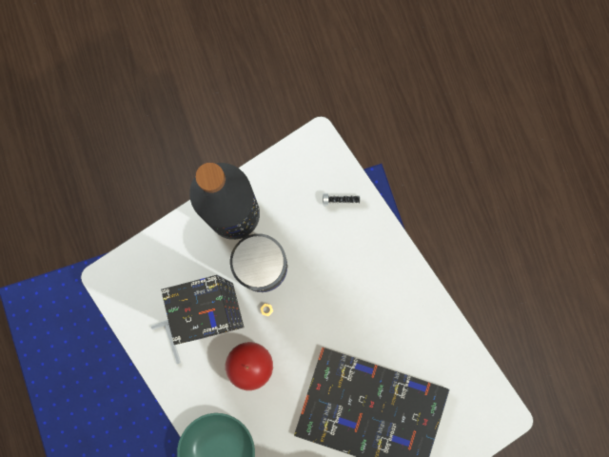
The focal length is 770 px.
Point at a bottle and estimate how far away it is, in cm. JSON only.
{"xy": [225, 200], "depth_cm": 89.1}
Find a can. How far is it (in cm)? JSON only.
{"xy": [259, 263], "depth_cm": 100.5}
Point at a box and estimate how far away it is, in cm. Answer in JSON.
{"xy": [202, 308], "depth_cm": 89.0}
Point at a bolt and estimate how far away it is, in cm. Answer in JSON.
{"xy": [340, 199], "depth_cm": 111.3}
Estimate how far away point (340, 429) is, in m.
1.08
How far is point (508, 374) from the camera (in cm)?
194.4
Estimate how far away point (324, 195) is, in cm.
110.9
